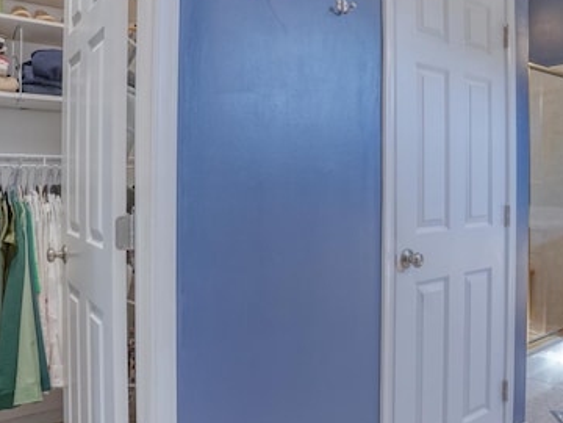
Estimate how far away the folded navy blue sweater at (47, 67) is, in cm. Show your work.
Edge pixels: (28, 62), (62, 62)
Actual span ~ 15.1 cm
Apparent span = 62 - 28 = 34 px
Focal length ~ 500 px
Distance = focal length * actual span / apparent span = 500 * 15.1 / 34 = 222.1 cm
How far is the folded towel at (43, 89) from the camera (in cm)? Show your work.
Edge pixels: (20, 85), (61, 88)
Actual span ~ 18.3 cm
Apparent span = sqrt((61 - 20)**2 + (88 - 85)**2) = 41 px
Distance = focal length * actual span / apparent span = 500 * 18.3 / 41 = 223.2 cm
